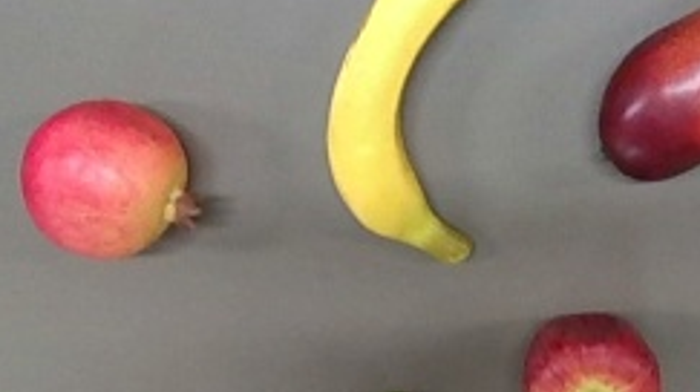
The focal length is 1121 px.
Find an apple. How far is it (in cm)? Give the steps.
Pixel: (591, 385)
Opposite edges: (522, 389), (660, 389)
Size in pixels = 660 - 522 = 138 px
Real size: about 6.5 cm
Depth = focal length * real size / size in pixels = 1121 * 6.5 / 138 = 52.8 cm
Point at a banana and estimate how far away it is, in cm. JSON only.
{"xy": [407, 62], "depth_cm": 53.2}
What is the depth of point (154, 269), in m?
0.592
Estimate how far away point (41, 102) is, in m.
0.580
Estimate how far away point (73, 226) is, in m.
0.522
